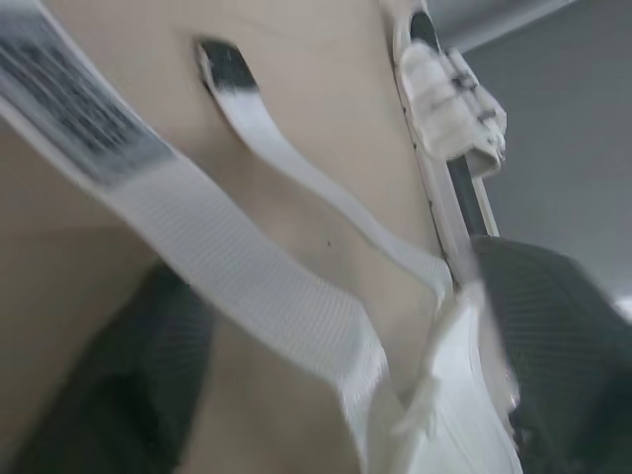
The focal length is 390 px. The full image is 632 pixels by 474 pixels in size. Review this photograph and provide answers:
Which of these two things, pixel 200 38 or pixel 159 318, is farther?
pixel 200 38

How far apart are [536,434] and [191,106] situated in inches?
4.34

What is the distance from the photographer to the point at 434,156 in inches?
13.57

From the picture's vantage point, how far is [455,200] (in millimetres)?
337

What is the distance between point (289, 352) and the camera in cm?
7.5

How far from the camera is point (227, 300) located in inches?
2.78

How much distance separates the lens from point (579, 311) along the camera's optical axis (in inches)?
2.52

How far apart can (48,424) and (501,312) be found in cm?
8.0

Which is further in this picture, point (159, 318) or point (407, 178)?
point (407, 178)

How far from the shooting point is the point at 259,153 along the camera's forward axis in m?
0.12

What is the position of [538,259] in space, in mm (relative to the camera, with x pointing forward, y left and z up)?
(75, -42, -5)

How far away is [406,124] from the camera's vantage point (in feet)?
1.15

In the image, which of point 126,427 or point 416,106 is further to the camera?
point 416,106

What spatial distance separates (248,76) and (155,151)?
66mm

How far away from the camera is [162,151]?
75mm

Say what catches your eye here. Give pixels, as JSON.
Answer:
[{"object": "loose strap", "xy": [247, 297]}]

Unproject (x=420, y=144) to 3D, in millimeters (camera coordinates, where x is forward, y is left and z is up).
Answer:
(349, -89, 80)

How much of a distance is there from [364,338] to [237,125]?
74 millimetres
